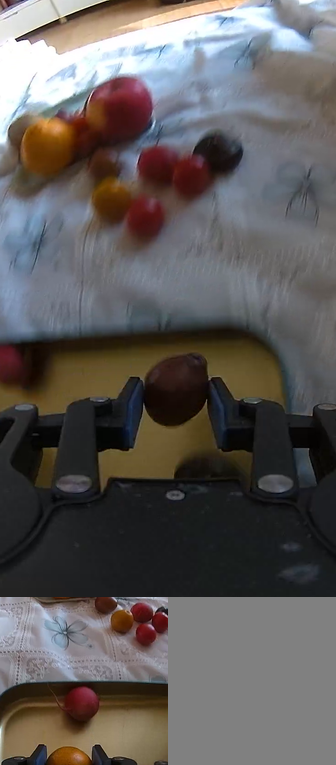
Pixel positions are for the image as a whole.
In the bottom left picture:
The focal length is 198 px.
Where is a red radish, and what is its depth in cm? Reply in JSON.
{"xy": [82, 702], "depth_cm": 20.1}
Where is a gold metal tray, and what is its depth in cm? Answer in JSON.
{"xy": [148, 726], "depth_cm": 22.7}
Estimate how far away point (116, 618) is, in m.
0.29
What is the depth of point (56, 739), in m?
0.21
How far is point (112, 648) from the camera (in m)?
0.27
